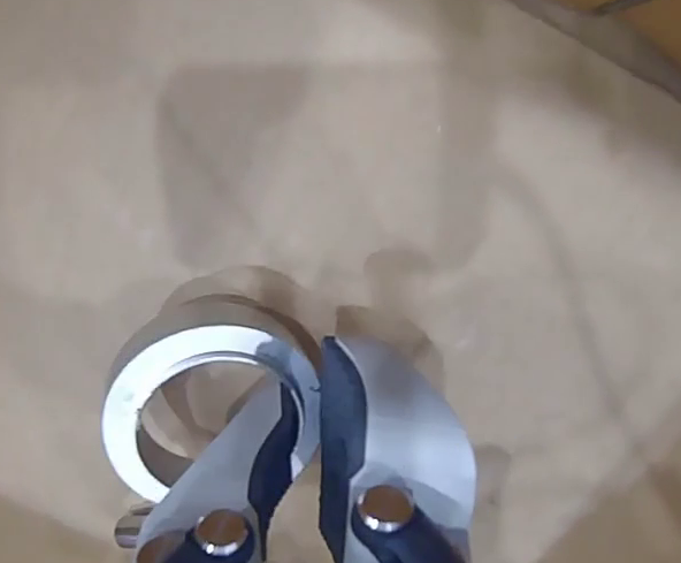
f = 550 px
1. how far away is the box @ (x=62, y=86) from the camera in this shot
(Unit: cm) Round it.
around 12 cm
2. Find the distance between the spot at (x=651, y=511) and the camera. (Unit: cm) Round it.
around 14 cm
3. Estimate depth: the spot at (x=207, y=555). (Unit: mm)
around 75 mm
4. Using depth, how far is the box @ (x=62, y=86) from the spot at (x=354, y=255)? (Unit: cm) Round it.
around 7 cm
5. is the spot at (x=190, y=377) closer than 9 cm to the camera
no
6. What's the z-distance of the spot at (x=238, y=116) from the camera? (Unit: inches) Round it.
around 5 in
